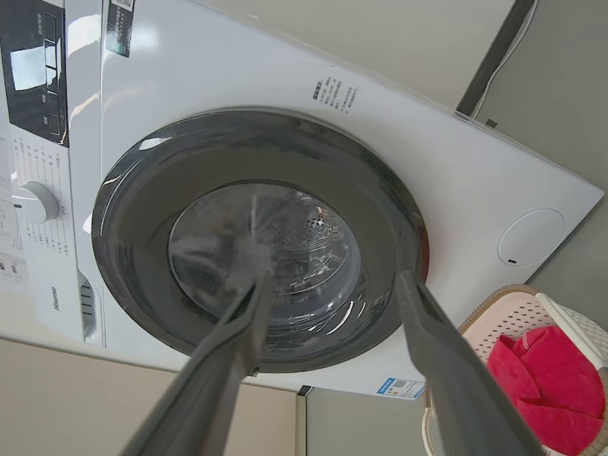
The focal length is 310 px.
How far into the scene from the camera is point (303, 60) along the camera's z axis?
340 millimetres

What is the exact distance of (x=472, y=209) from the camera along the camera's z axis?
431 mm

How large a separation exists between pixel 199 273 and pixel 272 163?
0.25 m

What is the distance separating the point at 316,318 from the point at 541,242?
39.7 centimetres

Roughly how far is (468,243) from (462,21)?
51.3 cm

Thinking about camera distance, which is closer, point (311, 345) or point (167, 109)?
point (167, 109)

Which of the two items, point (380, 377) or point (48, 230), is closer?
point (48, 230)

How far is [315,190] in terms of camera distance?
39.1 cm

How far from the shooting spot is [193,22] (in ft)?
1.07

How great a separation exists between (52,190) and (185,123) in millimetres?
249

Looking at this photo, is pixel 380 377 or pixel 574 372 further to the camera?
pixel 380 377

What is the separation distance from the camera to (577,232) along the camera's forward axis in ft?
1.50

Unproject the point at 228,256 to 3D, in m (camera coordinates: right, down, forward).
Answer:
(-0.122, 0.047, 0.516)

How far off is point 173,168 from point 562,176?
1.692 feet

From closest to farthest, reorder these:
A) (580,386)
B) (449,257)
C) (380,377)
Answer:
(580,386) → (449,257) → (380,377)

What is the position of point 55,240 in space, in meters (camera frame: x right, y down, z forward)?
(-0.379, 0.020, 0.493)

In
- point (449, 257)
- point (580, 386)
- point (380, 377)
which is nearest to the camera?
point (580, 386)

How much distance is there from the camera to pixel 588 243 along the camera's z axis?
43.8cm

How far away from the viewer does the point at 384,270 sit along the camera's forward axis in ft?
1.50

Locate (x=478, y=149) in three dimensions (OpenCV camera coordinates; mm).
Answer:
(226, -102, 384)

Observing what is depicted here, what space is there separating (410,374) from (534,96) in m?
0.66

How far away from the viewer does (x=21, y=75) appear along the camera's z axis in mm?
365

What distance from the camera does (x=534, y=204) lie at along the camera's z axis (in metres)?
0.42
